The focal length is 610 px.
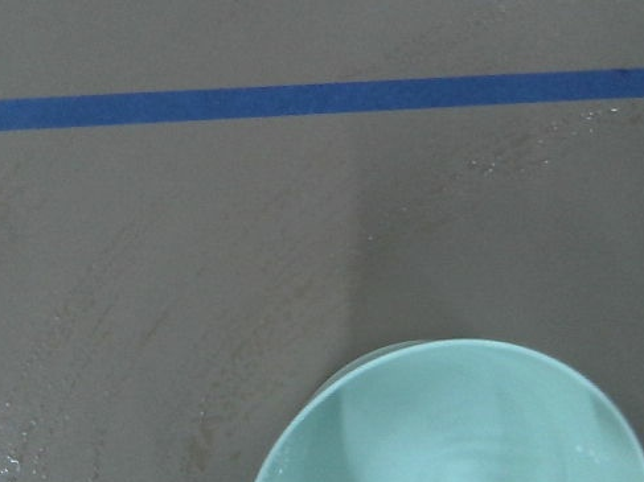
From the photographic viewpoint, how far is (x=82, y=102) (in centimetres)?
20.0

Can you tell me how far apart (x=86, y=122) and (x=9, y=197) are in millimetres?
35

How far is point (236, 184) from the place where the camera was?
0.206m

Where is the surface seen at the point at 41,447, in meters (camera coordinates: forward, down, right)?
(0.210, 0.070, -0.095)

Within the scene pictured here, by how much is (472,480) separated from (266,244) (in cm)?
10.9

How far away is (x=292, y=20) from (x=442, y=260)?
0.315 ft

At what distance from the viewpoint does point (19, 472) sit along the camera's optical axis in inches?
8.27

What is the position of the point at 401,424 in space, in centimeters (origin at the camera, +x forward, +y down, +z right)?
(21.0, 6.2, 2.7)

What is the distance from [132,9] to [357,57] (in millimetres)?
75

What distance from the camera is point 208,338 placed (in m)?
0.210

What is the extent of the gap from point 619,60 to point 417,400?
13.7cm

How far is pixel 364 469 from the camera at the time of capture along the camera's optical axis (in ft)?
0.690

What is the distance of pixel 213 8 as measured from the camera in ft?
0.658

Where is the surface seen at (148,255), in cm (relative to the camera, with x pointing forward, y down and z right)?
(20.6, 0.5, -5.8)

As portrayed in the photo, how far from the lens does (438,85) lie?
20.8cm

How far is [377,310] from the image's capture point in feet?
0.701

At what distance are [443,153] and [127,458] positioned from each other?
151 mm

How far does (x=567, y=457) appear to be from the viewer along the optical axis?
8.31 inches
